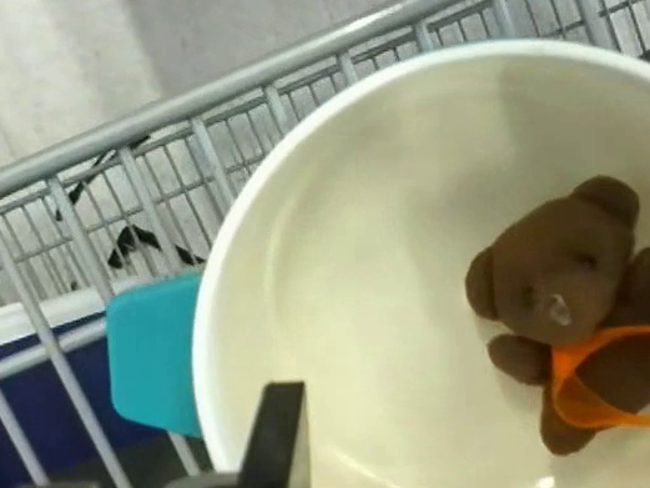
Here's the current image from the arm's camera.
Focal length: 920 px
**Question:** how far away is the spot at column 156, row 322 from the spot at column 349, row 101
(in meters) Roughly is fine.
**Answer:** Roughly 0.06 m

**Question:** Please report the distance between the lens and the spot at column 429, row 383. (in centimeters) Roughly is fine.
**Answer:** Roughly 22 cm

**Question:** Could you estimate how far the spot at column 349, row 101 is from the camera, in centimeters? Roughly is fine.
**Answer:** Roughly 18 cm

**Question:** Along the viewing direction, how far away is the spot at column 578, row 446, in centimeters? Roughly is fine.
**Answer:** Roughly 21 cm

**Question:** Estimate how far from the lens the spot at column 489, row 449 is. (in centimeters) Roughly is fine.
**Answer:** Roughly 22 cm

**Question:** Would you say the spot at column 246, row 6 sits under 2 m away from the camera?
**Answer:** Yep

